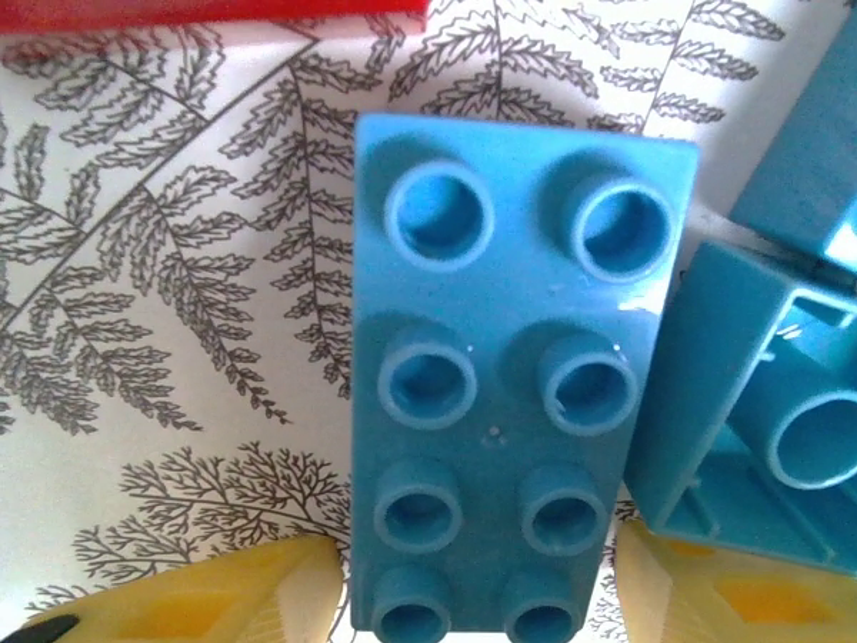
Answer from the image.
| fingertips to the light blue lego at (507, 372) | 0.05 m |
